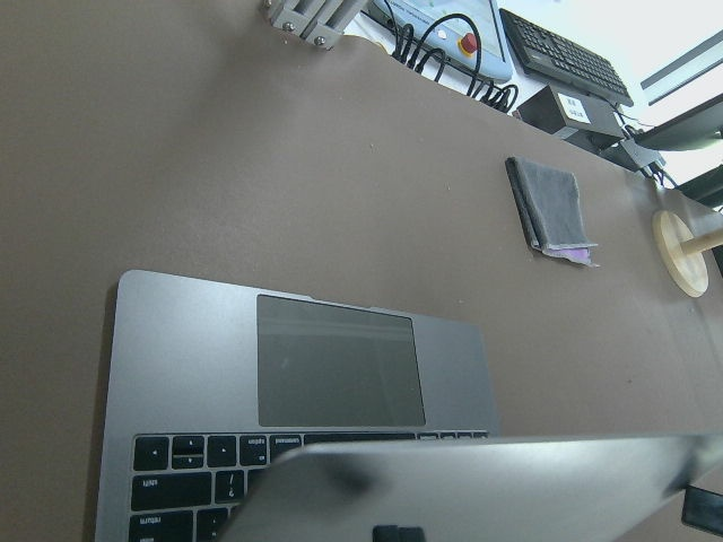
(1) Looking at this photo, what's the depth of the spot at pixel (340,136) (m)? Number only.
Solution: 0.47
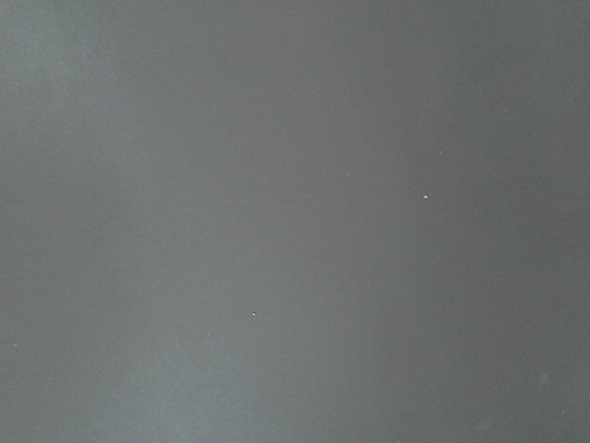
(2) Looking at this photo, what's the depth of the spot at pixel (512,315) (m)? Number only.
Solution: 0.36
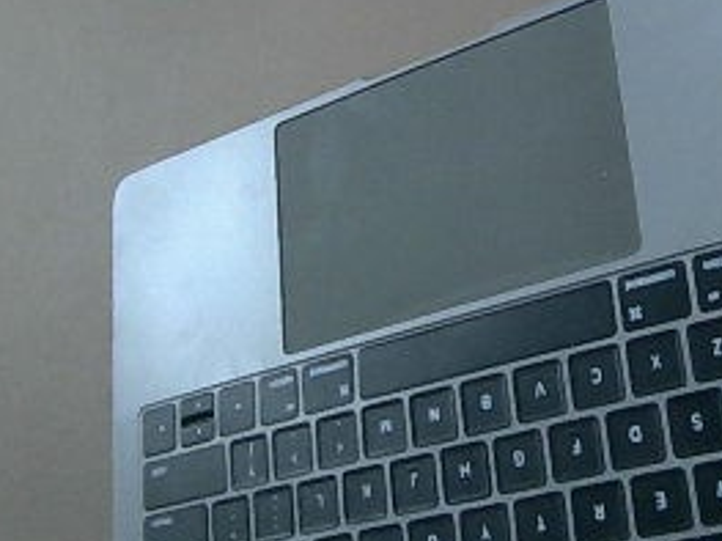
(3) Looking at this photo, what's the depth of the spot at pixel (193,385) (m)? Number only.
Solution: 0.46
